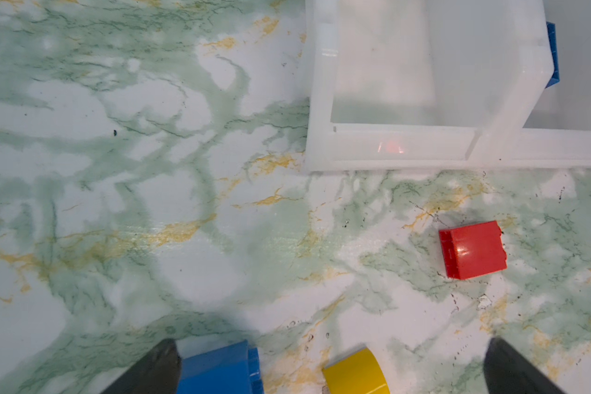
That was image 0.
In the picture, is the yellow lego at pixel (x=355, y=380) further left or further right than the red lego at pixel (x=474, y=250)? left
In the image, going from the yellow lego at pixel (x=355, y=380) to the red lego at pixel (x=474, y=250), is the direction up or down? up
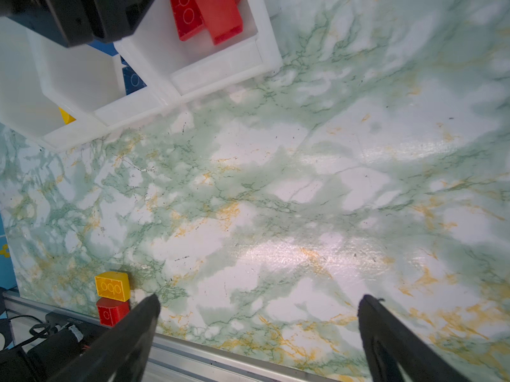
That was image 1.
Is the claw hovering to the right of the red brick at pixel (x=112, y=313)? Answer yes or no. yes
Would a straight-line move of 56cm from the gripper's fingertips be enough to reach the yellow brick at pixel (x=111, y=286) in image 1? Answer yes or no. yes
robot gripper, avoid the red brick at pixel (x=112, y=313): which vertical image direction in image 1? up
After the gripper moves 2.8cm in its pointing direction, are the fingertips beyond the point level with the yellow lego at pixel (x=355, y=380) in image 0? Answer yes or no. no
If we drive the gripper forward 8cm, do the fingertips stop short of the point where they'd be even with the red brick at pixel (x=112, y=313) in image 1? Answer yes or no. yes
